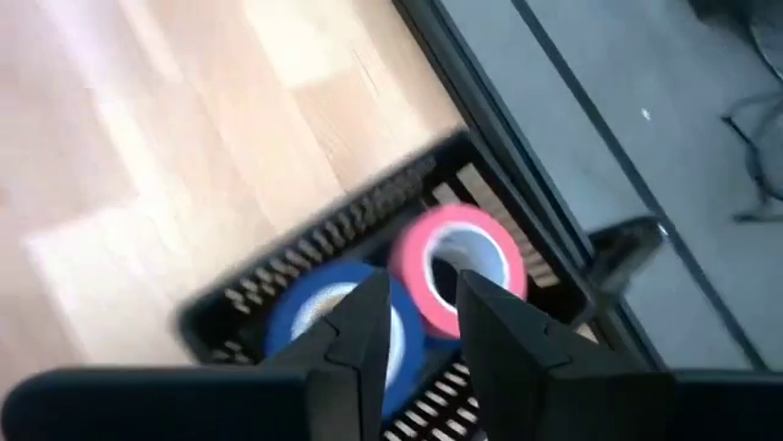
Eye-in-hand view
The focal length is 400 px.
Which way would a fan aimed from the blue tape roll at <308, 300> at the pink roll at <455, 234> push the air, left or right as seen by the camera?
right

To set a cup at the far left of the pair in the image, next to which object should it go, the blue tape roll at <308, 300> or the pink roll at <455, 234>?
the blue tape roll

